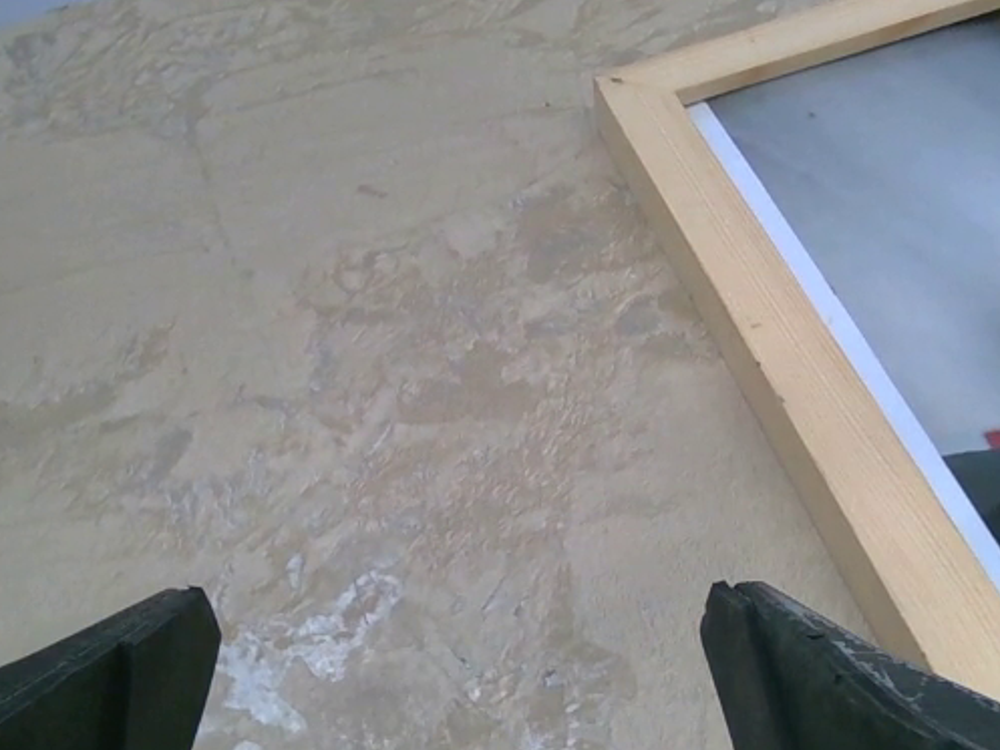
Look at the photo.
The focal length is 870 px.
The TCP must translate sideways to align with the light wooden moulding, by 96 millimetres right.
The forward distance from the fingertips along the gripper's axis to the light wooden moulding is 14 millimetres.
